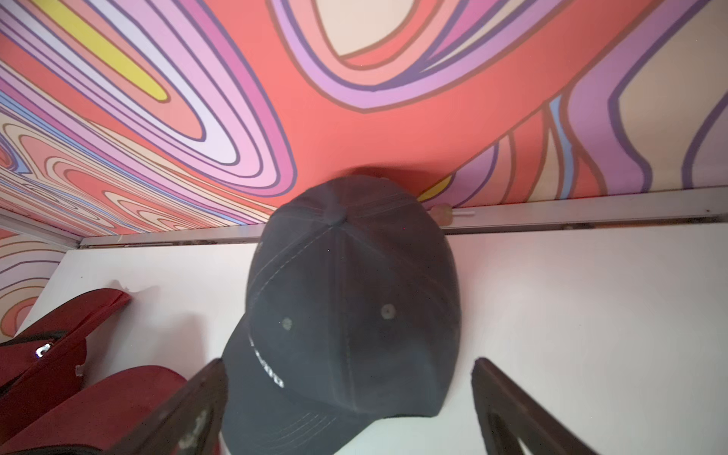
Of point (259,83) and point (543,102), the one with the larger depth is point (259,83).
Comparing how far point (145,375) and point (196,38) are from the camera, the farther is point (145,375).
Of point (590,276) and point (352,397), nearest the camera position is point (352,397).
The direct distance between point (543,102) and point (607,301) works out to 5.2 in.
From the lens, point (607,301) is about 6.8 in away.
